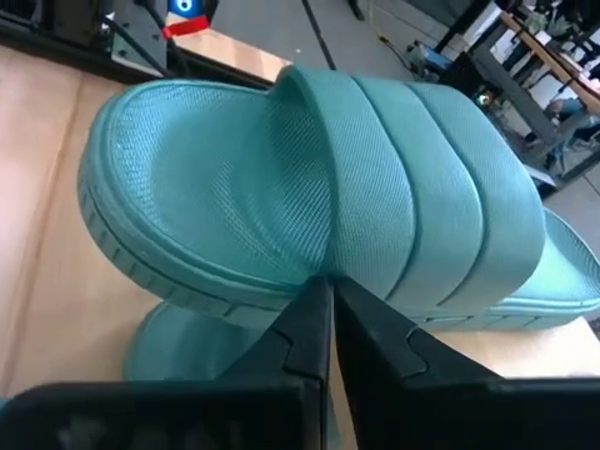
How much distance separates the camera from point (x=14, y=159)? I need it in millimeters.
Estimated at 291 millimeters.

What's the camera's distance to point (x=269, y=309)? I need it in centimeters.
Point (x=269, y=309) sits about 11.2 centimeters away.

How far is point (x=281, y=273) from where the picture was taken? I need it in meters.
It's 0.112 meters away.

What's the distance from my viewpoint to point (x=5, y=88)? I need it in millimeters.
Roughly 326 millimeters from the viewpoint.

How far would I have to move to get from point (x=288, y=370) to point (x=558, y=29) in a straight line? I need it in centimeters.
Approximately 382.5 centimeters.

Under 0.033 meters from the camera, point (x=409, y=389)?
No.

